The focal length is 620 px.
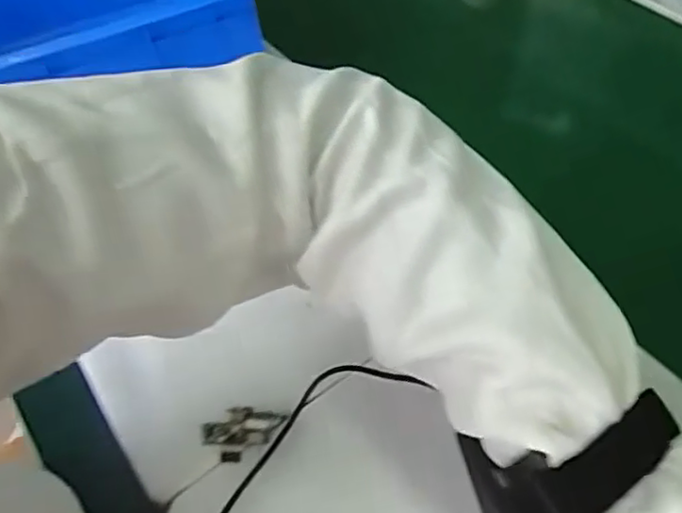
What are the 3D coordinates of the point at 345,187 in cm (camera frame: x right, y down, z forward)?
(0.3, -2.7, 23.9)

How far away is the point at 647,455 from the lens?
0.704 ft

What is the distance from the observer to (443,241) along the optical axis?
230 mm

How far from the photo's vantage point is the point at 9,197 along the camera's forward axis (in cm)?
20.0

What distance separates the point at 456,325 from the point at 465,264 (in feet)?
0.075

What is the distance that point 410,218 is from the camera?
23.4cm

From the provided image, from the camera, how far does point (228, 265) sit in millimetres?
243

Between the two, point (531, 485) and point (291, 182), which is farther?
point (291, 182)

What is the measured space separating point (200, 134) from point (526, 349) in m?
0.139

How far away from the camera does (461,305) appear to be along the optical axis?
0.740 ft

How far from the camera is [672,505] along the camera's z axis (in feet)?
0.640

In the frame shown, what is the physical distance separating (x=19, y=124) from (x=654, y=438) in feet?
0.793

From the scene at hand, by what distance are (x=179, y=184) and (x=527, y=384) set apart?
0.139 m

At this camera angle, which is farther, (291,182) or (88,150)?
(291,182)

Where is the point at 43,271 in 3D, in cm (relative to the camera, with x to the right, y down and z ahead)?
(-8.7, 0.4, 20.6)

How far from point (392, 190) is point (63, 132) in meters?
0.109

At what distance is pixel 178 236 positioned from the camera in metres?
0.225

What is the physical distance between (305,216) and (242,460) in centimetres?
20.1

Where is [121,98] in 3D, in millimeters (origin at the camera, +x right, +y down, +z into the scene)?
(-73, -55, 228)

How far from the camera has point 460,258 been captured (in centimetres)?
22.8
